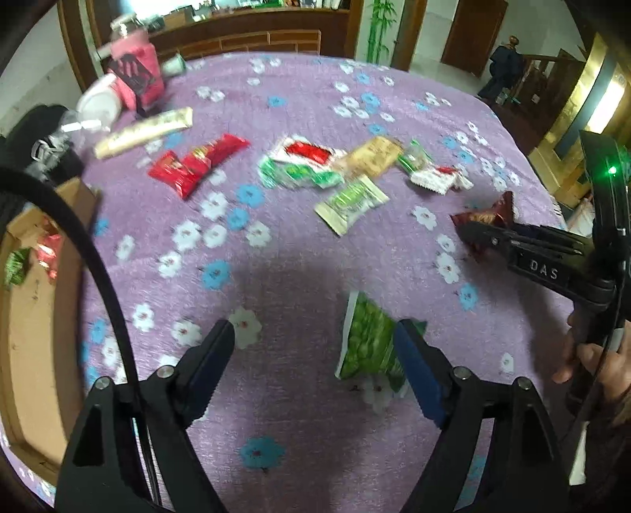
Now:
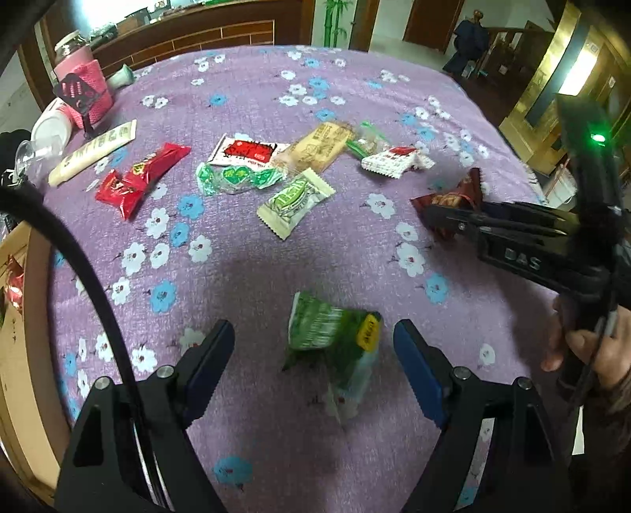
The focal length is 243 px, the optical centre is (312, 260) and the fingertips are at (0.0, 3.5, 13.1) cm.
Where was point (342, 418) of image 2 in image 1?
[377, 407]
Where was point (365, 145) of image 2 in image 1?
[415, 161]
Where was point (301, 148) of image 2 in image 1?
[357, 157]
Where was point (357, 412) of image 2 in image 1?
[391, 402]
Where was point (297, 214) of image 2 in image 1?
[354, 215]
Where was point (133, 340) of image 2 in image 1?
[178, 313]
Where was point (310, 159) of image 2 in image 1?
[366, 167]
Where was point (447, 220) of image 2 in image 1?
[483, 235]
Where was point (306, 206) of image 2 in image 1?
[361, 209]
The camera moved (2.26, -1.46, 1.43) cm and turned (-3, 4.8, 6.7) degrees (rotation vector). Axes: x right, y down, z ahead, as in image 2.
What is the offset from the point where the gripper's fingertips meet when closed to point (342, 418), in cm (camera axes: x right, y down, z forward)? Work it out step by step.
In image 1: (377, 407)
Lens distortion: too large to triangulate
Depth: about 12.7 cm
Right of the camera: about 1.9 cm
Down from the camera: about 9.8 cm
Offset = (right, down, depth) - fingertips = (1.9, 9.8, 12.7) - (0.0, 3.5, 13.1) = (1.9, 6.3, -0.4) cm
Is that point where the fingertips would close? no
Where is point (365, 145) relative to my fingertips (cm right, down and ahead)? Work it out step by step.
In image 1: (415, 161)
Lens distortion: too large to triangulate
Depth: about 19.6 cm
Right of the camera: about 4.7 cm
Down from the camera: about -10.3 cm
Offset = (right, down, depth) - fingertips = (4.7, -10.3, 19.6) - (0.0, 3.5, 13.1) = (4.7, -13.8, 6.5) cm
Is that point where the fingertips would close? no
